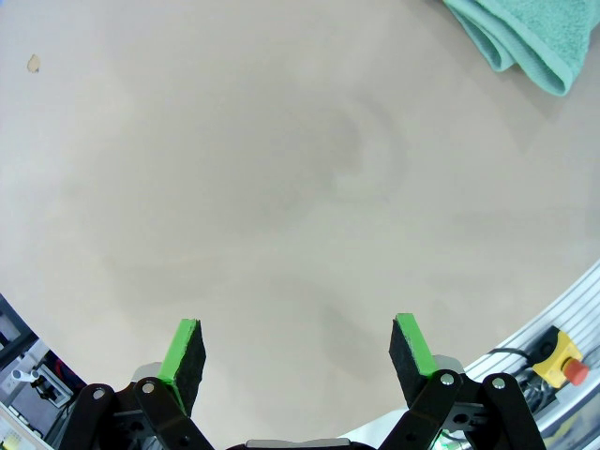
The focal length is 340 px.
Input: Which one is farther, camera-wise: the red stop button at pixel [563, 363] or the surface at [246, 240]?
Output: red stop button at pixel [563, 363]
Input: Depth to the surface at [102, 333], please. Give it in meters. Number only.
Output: 0.301
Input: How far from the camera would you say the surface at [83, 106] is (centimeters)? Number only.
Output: 22.4
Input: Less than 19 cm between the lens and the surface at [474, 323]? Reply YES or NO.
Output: NO
